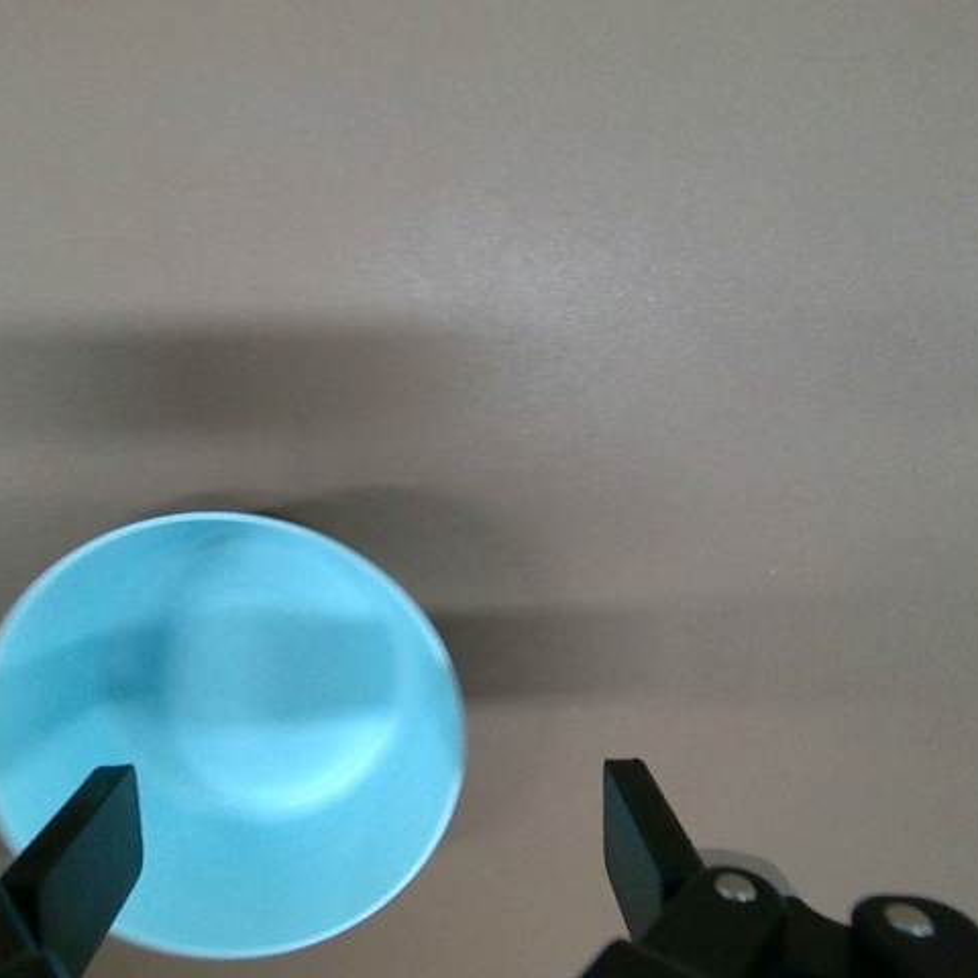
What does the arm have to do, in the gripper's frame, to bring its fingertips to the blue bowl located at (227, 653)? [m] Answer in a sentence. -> Relative to the jaws and in their own frame, the blue bowl is 0.048 m to the left, 0.003 m up and 0.073 m forward.
